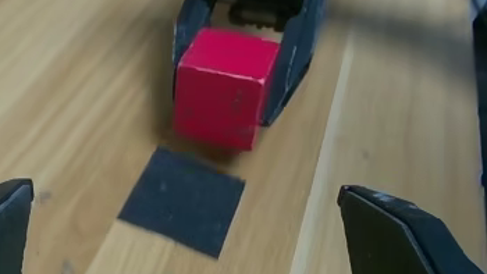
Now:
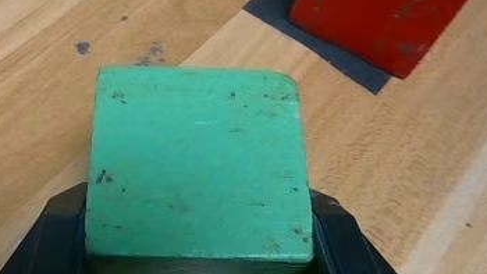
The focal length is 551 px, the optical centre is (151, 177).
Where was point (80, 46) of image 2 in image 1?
out of view
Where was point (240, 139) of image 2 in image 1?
out of view
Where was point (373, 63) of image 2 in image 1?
[209, 238]
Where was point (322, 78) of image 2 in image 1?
[180, 257]
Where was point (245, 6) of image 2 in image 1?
[118, 216]
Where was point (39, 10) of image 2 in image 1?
out of view
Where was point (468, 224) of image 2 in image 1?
out of view
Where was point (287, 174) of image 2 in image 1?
out of view
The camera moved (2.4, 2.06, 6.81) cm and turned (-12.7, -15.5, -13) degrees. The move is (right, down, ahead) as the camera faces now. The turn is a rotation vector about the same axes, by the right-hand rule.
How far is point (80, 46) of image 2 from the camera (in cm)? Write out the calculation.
Match in image 1: out of view, so can't triangulate
Depth ≈ 15.7 cm
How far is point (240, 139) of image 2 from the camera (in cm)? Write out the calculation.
Match in image 1: out of view, so can't triangulate
Depth ≈ 9.8 cm
